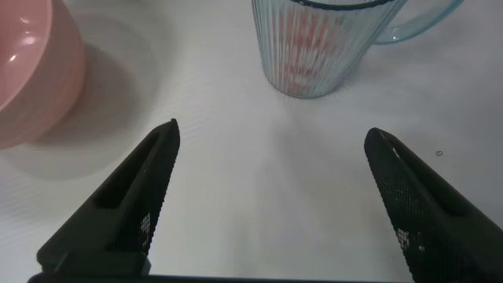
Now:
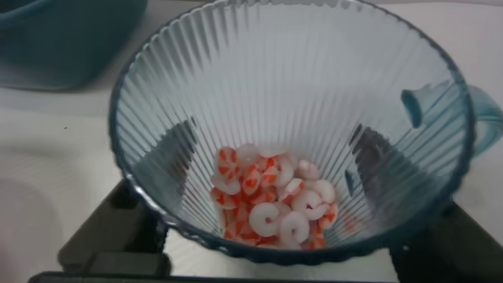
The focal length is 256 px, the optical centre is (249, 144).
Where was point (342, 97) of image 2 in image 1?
out of view
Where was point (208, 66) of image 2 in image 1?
out of view
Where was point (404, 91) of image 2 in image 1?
out of view
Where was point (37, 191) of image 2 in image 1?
[134, 29]
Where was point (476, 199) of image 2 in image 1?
[458, 69]
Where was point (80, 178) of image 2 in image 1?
[163, 23]
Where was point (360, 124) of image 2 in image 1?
out of view
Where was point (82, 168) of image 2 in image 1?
[164, 15]
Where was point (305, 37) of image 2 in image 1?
out of view
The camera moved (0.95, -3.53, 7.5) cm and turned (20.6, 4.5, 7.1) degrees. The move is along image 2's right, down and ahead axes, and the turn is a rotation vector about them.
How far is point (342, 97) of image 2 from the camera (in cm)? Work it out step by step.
In image 1: out of view, so can't triangulate
Depth by eye ≈ 13.1 cm
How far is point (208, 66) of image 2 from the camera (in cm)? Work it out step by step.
In image 1: out of view, so can't triangulate
Depth by eye ≈ 12.3 cm
